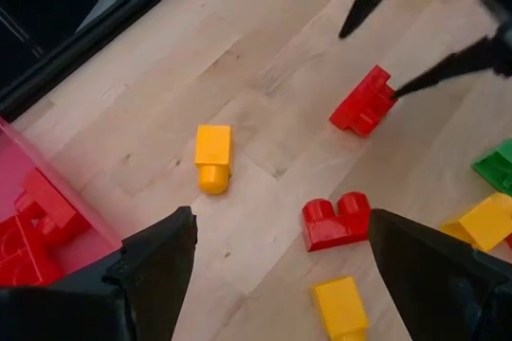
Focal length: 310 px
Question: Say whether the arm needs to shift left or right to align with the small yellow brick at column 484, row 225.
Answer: right

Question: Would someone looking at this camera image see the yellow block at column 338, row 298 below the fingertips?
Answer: yes

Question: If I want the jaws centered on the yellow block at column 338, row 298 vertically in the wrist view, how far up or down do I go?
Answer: down by 11.6 centimetres

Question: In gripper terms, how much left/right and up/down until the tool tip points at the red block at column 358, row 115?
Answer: right by 9.1 centimetres / up by 0.8 centimetres

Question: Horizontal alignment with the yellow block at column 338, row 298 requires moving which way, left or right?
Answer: right

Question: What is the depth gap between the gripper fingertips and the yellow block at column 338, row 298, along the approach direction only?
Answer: 9.3 centimetres

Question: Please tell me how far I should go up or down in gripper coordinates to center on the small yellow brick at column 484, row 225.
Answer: down by 7.1 centimetres

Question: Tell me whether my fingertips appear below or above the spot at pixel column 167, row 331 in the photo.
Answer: above

